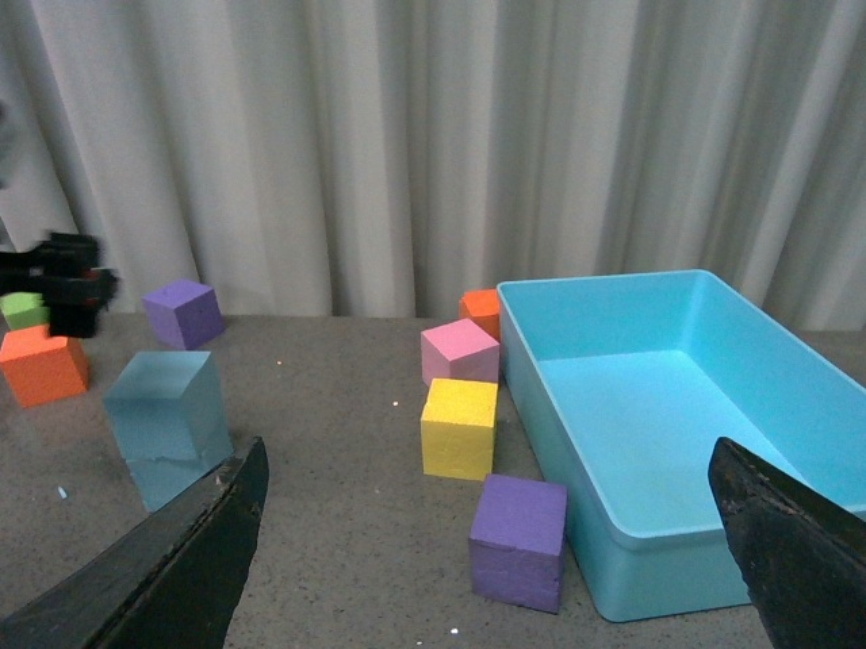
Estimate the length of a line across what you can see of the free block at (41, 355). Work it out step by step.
Physical span ~ 8.3 cm
Edge pixels: (34, 326), (53, 399)
Apparent span = sqrt((53 - 34)**2 + (399 - 326)**2) = 75 px
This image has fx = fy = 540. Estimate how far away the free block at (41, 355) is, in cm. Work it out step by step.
Distance = focal length * physical span / apparent span = 540 * 8.3 / 75 = 59.8 cm
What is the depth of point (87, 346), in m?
0.664
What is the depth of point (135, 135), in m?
0.602
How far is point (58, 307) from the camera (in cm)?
30.1
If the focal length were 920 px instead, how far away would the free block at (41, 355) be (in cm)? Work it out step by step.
Distance = focal length * physical span / apparent span = 920 * 8.3 / 75 = 101.8 cm
